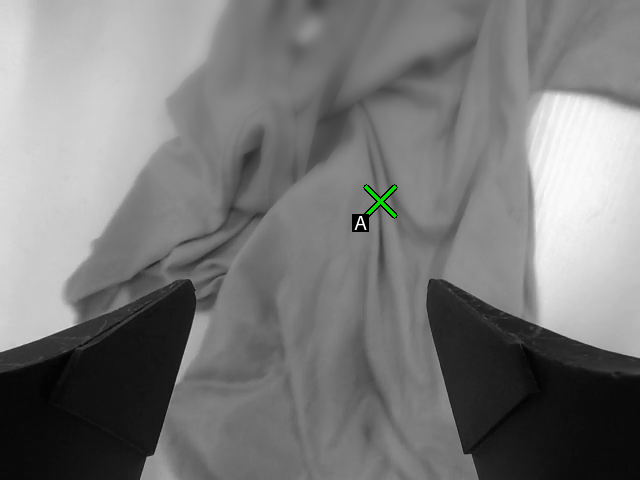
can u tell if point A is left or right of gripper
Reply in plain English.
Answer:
Point A is positioned to the gripper's right.
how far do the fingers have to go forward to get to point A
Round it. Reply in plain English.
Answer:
To be level with point A, the gripper must still advance 10 cm.
